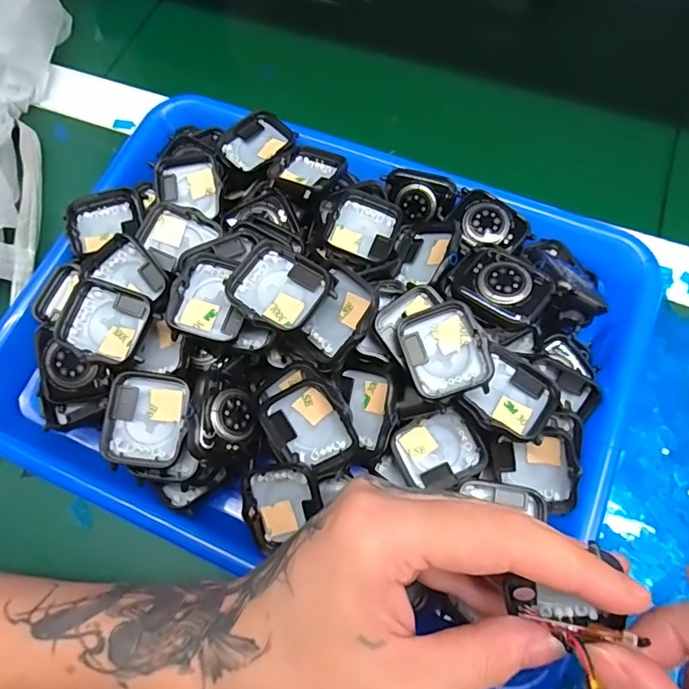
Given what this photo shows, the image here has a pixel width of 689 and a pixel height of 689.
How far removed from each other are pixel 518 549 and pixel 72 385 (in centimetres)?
21.7

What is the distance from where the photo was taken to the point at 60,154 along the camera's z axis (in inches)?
13.80

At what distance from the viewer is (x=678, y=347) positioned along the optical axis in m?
0.29

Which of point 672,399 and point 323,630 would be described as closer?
point 323,630

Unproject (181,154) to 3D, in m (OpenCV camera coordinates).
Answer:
(-0.098, -0.114, 0.292)

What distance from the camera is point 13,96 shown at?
33.9cm

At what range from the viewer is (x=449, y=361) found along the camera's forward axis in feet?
0.78

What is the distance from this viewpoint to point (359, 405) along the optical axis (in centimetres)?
24.9

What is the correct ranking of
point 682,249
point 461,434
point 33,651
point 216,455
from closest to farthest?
point 33,651, point 216,455, point 461,434, point 682,249

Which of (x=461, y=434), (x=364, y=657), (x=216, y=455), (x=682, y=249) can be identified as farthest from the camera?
(x=682, y=249)

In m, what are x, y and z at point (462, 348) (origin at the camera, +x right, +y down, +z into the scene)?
(0.057, 0.002, 0.237)

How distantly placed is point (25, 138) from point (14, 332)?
15.0 centimetres

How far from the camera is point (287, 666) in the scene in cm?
14.8

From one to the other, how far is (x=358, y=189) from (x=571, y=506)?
0.20 m

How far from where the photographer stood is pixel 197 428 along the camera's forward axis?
22.0cm

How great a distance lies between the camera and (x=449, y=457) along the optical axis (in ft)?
0.83

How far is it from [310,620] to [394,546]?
36 mm

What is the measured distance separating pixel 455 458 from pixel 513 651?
0.334ft

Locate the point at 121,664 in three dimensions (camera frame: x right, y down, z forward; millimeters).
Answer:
(-77, 110, 166)

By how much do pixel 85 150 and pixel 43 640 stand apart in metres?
0.33

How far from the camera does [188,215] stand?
0.883ft

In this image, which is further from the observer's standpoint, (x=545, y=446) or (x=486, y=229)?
(x=486, y=229)
